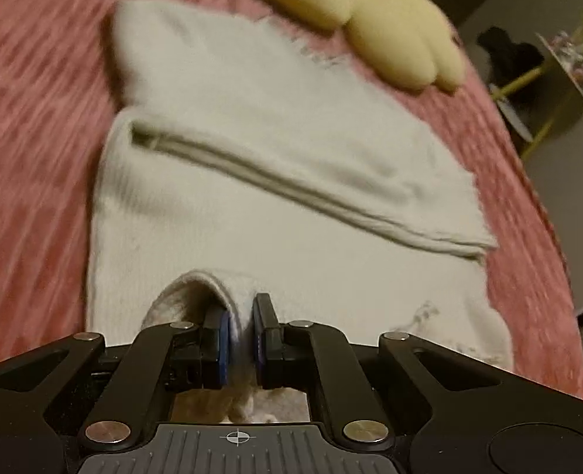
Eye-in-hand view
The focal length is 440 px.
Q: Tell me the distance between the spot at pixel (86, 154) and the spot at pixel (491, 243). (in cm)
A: 40.7 cm
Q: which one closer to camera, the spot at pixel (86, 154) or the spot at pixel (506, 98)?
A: The spot at pixel (86, 154).
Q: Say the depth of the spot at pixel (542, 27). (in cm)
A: I'd estimate 218.0 cm.
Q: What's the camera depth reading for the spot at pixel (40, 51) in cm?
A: Roughly 25.1 cm from the viewpoint.
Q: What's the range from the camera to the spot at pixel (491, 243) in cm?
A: Close to 44.8 cm.
